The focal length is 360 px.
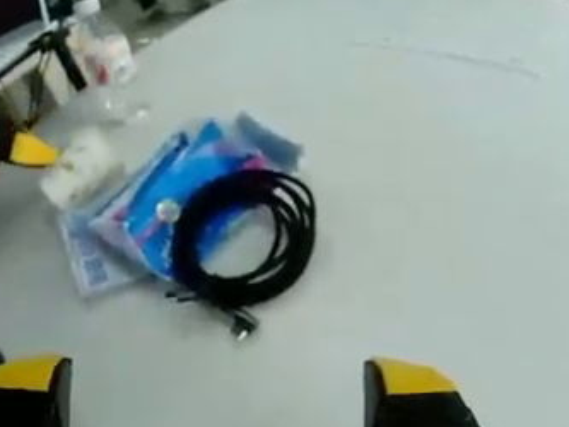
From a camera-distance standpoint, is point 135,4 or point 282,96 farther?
point 135,4

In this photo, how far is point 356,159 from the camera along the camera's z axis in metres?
0.313

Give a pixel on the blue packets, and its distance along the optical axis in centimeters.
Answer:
[142,214], 26.0 centimeters

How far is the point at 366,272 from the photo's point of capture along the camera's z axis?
23.6 cm

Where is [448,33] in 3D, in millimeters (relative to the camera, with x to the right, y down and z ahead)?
(275, -273, 483)

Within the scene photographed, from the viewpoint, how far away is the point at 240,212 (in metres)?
0.279

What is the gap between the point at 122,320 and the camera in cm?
23.4

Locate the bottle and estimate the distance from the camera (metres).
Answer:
[101, 46], 0.358 metres

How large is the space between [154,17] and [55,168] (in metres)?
4.358

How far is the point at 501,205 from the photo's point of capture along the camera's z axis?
25.1 centimetres

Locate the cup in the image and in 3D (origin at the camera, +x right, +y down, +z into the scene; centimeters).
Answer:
(79, 166), at (-19.5, -4.4, 30.5)

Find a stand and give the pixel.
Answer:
[65,55]

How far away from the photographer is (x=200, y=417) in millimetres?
181

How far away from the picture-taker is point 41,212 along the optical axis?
34.0 centimetres

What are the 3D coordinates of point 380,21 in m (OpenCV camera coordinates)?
(0.181, -0.324, 0.551)

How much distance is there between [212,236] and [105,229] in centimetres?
8.3

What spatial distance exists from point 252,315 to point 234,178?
113mm

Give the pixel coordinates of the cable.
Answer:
[243, 236]

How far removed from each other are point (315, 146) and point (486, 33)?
0.405m

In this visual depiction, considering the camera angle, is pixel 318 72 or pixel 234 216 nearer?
pixel 234 216

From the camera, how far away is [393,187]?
28.5 cm
